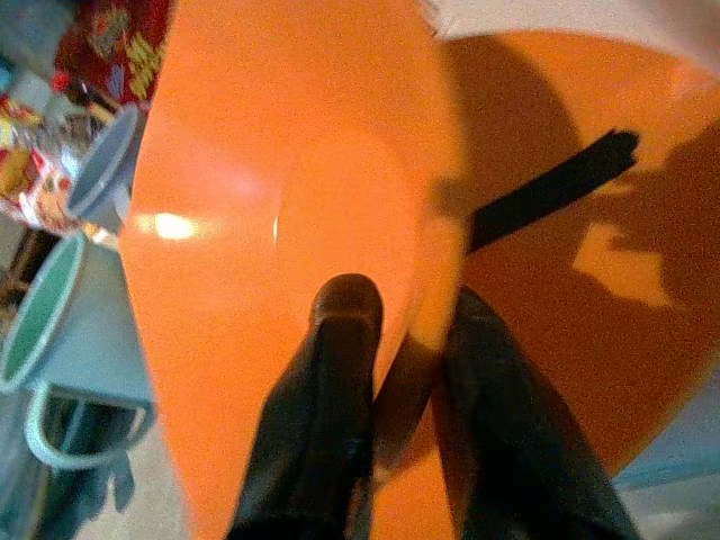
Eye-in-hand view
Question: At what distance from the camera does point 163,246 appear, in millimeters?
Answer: around 220 millimeters

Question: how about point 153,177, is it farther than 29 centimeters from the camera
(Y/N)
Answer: N

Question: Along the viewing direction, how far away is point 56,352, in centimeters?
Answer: around 19.8 centimeters

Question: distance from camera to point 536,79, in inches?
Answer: around 5.9 inches

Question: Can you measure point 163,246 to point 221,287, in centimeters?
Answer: around 3.7 centimeters

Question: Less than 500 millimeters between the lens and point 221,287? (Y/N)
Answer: Y

